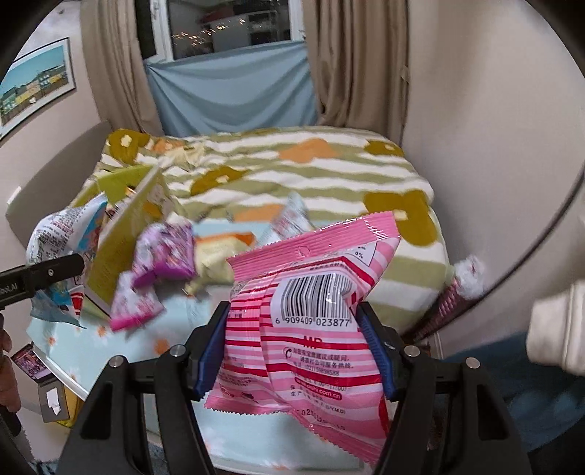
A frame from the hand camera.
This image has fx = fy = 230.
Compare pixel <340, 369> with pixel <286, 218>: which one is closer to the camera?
pixel <340, 369>
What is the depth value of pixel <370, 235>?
~0.104 m
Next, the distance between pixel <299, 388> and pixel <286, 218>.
~0.245 m
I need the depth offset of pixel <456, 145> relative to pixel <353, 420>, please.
~0.605 m
